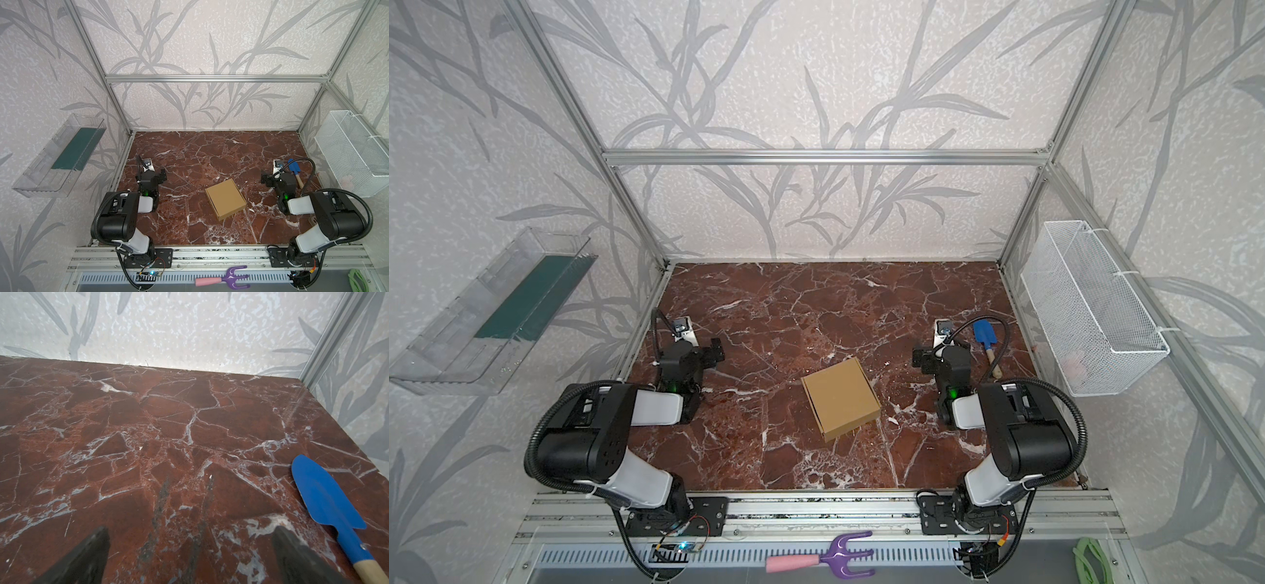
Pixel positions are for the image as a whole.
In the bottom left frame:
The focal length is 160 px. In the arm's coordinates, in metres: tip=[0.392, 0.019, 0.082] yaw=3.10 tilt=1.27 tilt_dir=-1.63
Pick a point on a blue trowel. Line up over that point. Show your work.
Blue trowel: pixel (325, 494)
Going straight down, the gripper lands at: (181, 564)
Offset right in the picture ~ 0.170 m
Offset up in the picture ~ 0.063 m
Picture right, in the arm's axes = (cos(yaw), sin(yaw)) = (cos(3.10), sin(3.10)) = (-0.999, 0.042)
Picture up, in the arm's axes = (-sin(yaw), cos(yaw)) = (-0.042, -0.999)
Move = offset right * picture right + offset up * picture up = 0.170 * (-0.999, 0.042) + 0.063 * (-0.042, -0.999) = (-0.172, -0.056) m
New position = tip + move = (0.392, 0.019) + (-0.172, -0.056) = (0.220, -0.037) m
Distance to move = sqrt((-0.172)**2 + (-0.056)**2) = 0.181 m
Already lined up (within 0.02 m)? 0.181 >= 0.02, so no
